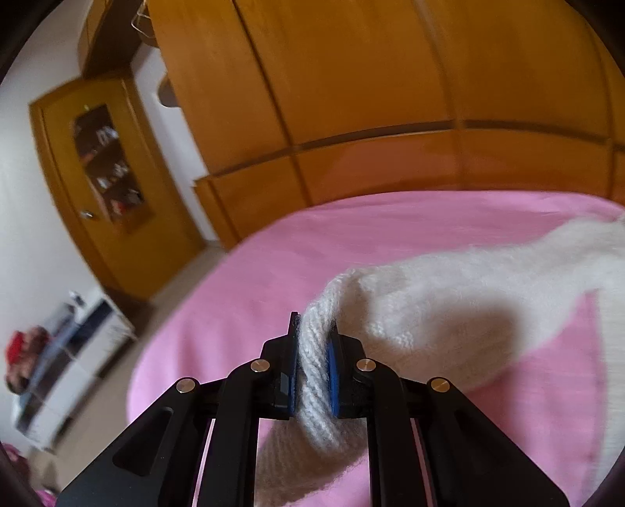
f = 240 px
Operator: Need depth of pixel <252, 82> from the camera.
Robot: Along the camera's viewing axis, pixel <252, 82> is 44.9 centimetres out.
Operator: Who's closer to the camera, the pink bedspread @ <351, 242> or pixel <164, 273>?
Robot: Of the pink bedspread @ <351, 242> and pixel <164, 273>, nearest the camera position is the pink bedspread @ <351, 242>.
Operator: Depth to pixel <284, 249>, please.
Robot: Measured from the camera, pixel <284, 249> is 38.0 centimetres away.
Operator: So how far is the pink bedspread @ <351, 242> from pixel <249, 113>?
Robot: The straight-line distance between the pink bedspread @ <351, 242> and pixel <249, 113> is 44.3 centimetres.
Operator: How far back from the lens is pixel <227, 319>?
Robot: The distance from the camera to pixel <227, 319> is 27.6 centimetres.
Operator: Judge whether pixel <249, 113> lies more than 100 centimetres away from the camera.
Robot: no
